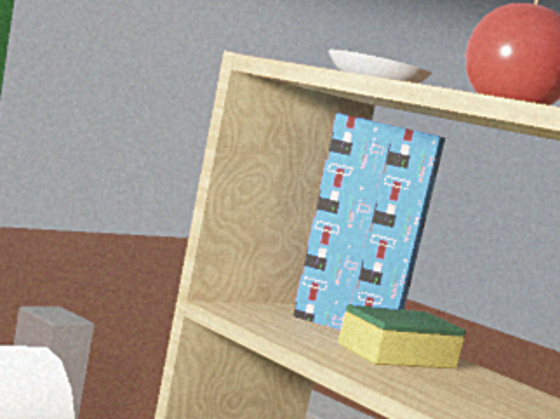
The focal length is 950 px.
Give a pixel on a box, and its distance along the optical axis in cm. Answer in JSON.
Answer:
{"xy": [367, 219], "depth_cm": 82.1}

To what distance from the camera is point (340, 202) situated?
829 millimetres

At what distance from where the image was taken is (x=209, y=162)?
809 mm

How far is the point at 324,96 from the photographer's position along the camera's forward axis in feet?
2.867

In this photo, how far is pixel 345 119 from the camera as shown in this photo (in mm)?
825

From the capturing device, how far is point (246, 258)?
2.797 ft

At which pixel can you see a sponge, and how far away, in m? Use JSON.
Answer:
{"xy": [400, 338], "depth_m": 0.736}
